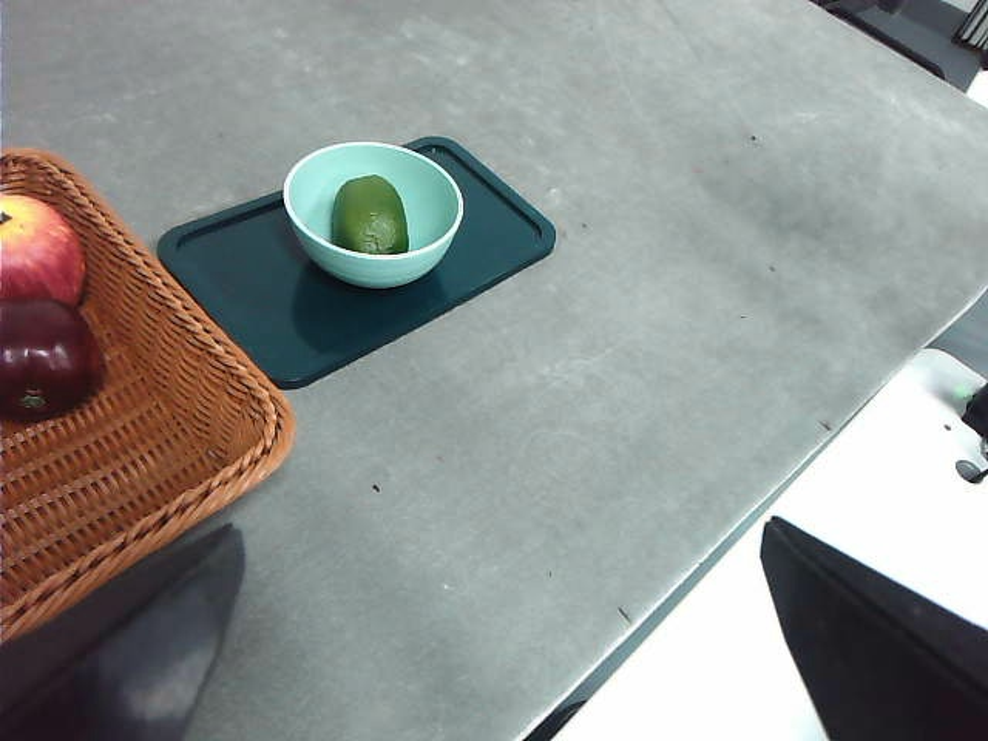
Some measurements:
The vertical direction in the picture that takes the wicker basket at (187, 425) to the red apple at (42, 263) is up.
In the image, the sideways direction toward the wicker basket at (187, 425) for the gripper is left.
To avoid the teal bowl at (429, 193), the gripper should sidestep right.
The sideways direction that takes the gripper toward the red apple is left.
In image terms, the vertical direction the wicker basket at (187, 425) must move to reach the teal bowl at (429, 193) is up.
